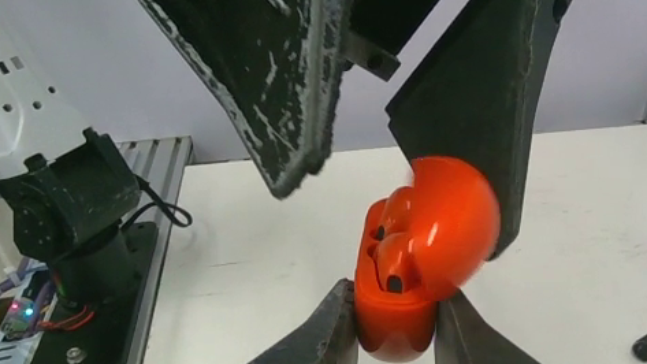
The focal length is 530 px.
Input: From the camera, how far is the red case?
Output: 11.9 cm.
Input: What's the physical length of the red case?
Output: I'd say 4.7 cm.
